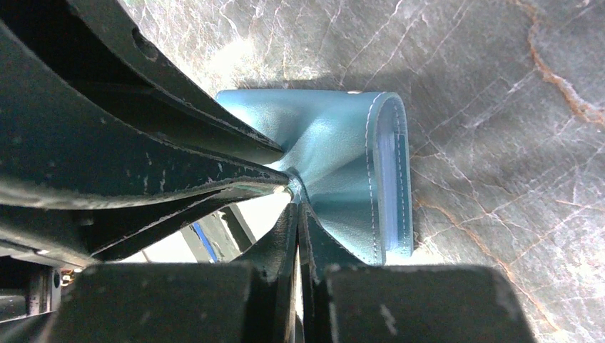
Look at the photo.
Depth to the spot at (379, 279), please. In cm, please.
3.2
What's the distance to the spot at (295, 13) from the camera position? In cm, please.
12.8
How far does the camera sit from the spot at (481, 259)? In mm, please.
116
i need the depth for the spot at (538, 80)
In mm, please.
83
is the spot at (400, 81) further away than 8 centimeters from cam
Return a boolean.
true
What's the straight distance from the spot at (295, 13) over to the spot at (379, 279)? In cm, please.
12.3
